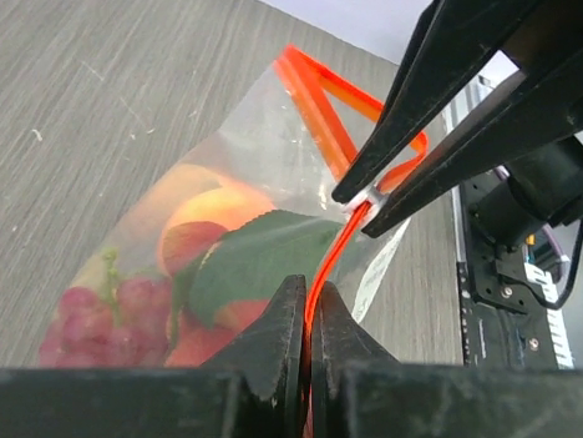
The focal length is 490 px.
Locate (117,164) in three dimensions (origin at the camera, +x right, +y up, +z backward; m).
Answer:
(-0.141, 0.044, -0.405)

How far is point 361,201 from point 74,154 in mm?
308

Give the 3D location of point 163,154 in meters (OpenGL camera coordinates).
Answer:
(-0.110, 0.056, -0.428)

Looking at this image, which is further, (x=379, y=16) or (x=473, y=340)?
(x=379, y=16)

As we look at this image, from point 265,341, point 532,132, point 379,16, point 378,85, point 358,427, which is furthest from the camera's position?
point 379,16

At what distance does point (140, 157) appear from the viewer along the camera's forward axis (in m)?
0.417

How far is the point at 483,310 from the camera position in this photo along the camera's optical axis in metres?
0.464

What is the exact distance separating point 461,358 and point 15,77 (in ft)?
1.475

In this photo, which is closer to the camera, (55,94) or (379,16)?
(55,94)

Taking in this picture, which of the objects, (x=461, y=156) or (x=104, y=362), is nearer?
(x=461, y=156)

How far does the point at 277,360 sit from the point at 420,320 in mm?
372

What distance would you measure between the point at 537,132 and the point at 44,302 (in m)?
0.311

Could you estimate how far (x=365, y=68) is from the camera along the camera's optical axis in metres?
0.631

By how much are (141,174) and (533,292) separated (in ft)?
1.265

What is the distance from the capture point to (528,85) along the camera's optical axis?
0.117 meters

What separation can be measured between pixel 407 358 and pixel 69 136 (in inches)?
13.07

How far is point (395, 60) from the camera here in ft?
2.277

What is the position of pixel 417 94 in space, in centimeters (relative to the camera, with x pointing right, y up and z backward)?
(3.4, 3.3, -13.1)

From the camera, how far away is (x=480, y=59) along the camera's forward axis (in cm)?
11.8

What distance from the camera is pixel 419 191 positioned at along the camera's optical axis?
0.146m

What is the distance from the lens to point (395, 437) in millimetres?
31

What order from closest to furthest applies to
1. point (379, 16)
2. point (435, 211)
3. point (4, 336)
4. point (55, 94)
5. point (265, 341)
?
point (265, 341) < point (4, 336) < point (55, 94) < point (435, 211) < point (379, 16)

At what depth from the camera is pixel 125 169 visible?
0.405m
